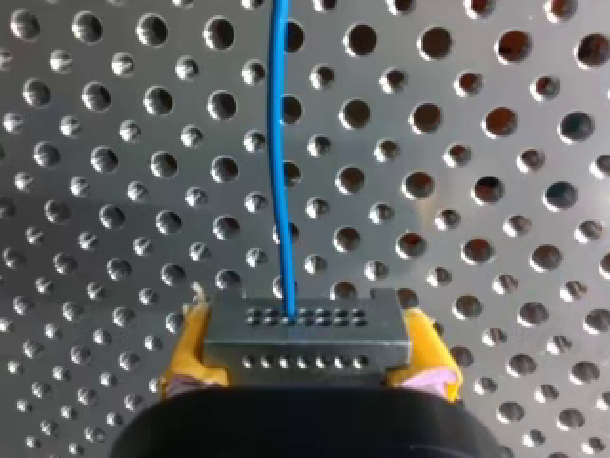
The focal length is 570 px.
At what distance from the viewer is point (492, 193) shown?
0.174 meters

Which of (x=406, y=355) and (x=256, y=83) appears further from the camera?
(x=256, y=83)

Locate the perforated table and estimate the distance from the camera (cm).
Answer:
[511, 191], 17.0 cm

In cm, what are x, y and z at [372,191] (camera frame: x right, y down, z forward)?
(2.1, -1.1, 17.7)

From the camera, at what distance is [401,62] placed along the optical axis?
0.525ft

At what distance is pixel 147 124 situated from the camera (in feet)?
0.588

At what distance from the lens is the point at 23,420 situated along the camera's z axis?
0.793 ft

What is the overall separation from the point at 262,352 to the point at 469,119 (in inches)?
3.64

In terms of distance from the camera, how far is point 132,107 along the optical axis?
0.178 m

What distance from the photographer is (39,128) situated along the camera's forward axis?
186 millimetres

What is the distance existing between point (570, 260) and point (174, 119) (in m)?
0.128

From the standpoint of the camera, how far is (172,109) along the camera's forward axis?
176 millimetres

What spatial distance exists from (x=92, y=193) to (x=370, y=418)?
14.5 cm

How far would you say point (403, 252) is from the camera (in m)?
0.184

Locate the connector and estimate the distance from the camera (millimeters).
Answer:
(307, 333), 115 millimeters

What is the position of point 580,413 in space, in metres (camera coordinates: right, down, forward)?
(0.095, 0.063, 0.198)

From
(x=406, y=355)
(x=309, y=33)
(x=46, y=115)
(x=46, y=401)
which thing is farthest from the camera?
(x=46, y=401)

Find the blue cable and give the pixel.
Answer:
(277,144)

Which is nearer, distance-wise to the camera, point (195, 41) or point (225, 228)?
point (195, 41)

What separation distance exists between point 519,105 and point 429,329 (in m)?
0.072
